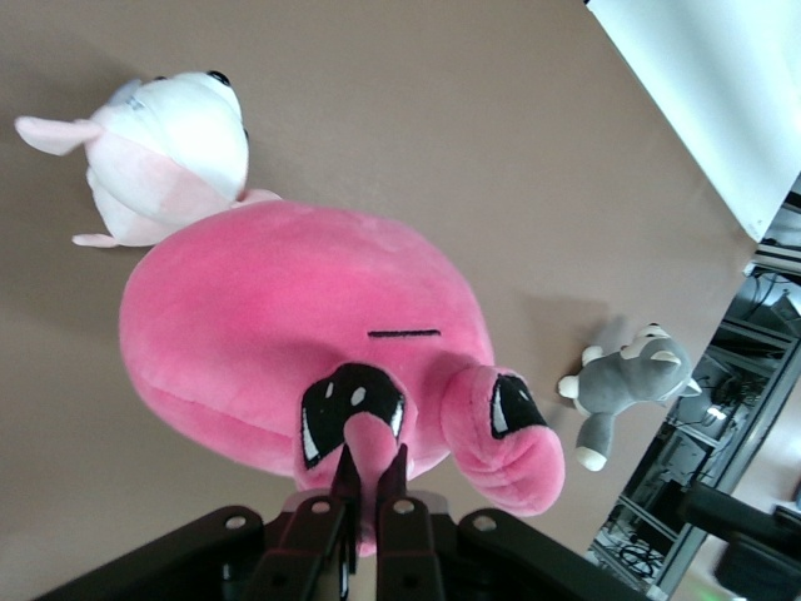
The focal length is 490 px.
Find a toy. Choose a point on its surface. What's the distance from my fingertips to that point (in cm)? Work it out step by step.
Where the fingertips would meet: at (373, 489), depth ≈ 16.4 cm
Toy: at (290, 331), depth ≈ 19.1 cm
Ahead = object depth - fingertip depth = 19.1 - 16.4 = 2.7 cm
Right of the fingertips ≈ -3.4 cm
Down from the fingertips ≈ -5.2 cm
Distance = √(ahead² + right² + down²) = √(2.7² + (-3.4)² + (-5.2)²) = 6.8 cm
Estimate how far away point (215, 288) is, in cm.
19.6
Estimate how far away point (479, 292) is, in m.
0.688
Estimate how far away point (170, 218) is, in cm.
33.5
